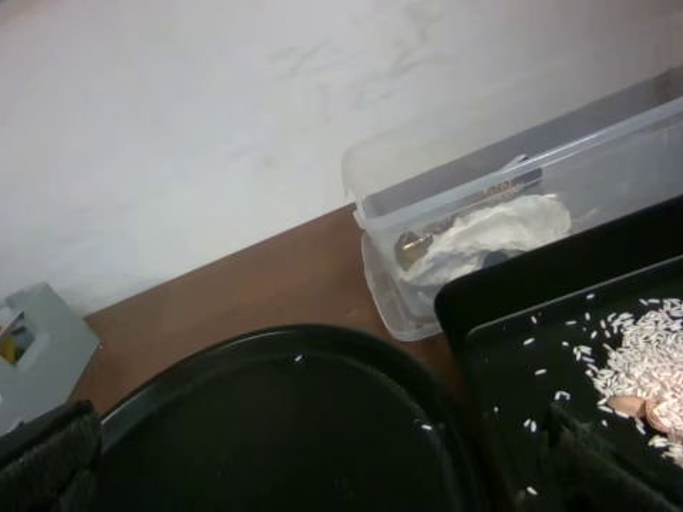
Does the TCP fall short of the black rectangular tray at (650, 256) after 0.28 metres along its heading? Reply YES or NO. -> NO
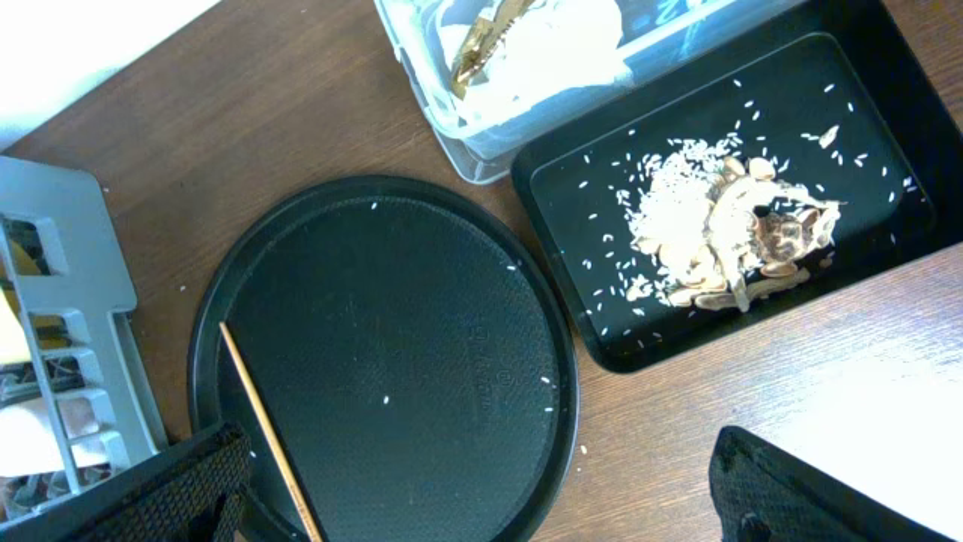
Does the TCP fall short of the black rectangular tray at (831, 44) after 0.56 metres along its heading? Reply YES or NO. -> NO
